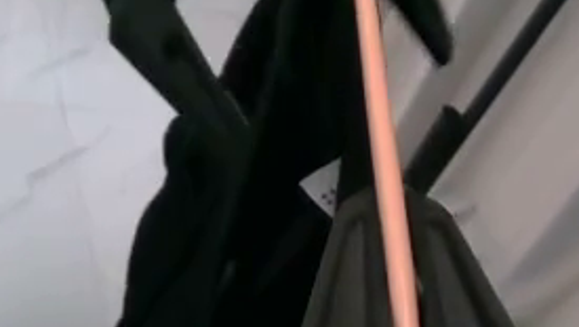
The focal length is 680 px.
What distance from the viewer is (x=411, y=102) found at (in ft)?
5.974

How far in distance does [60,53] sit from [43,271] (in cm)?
71.1

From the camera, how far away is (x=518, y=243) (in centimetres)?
162.2

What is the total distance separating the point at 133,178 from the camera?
163.3 centimetres

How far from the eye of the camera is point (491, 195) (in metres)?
1.757

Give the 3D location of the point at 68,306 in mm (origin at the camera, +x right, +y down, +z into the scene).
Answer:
(-424, 276, 1323)

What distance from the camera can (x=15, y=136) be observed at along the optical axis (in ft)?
5.243

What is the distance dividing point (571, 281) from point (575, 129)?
0.341m

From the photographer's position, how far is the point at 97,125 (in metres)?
1.721

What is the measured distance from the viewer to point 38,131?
1.628 metres

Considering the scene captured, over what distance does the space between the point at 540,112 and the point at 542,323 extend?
0.501 meters

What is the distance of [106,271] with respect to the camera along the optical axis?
4.660 ft

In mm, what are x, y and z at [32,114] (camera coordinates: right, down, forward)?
(-602, -111, 1663)

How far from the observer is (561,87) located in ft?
5.035

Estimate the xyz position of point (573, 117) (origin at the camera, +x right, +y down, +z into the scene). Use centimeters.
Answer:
(63.5, -10.4, 150.5)
